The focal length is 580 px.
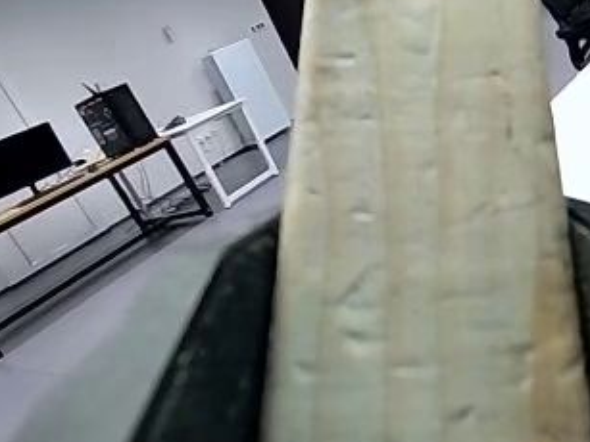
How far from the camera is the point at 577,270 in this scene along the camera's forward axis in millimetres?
73

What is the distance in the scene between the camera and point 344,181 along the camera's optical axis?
81mm

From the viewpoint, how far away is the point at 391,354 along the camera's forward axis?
0.235 ft

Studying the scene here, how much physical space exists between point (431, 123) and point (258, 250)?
3.0 centimetres

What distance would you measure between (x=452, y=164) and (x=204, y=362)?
0.042m

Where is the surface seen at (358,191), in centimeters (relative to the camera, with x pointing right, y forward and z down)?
(0.9, 8.0, -0.4)

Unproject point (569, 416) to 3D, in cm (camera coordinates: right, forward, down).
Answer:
(3.2, 6.6, 2.3)

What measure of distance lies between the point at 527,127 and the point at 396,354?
0.122 ft

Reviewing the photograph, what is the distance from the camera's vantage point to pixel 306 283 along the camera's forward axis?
7.7 cm

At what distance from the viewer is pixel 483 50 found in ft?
0.277

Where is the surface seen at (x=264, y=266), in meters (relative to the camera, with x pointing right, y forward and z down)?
(-0.004, 0.078, 0.006)

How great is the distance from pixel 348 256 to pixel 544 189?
1.12 inches

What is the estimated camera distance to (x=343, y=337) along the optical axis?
7.3 cm

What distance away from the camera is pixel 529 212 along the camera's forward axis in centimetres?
7.5

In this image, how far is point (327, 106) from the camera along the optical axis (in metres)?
0.085

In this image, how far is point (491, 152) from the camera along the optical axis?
0.079 m
